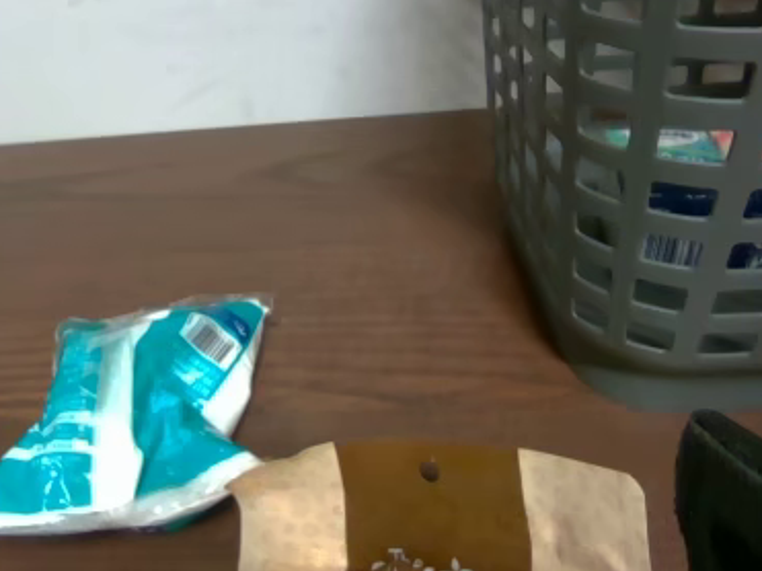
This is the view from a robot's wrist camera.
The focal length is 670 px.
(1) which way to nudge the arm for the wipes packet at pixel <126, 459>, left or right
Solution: Left
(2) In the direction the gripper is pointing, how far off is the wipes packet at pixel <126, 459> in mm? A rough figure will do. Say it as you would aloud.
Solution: One hundred twenty-two millimetres
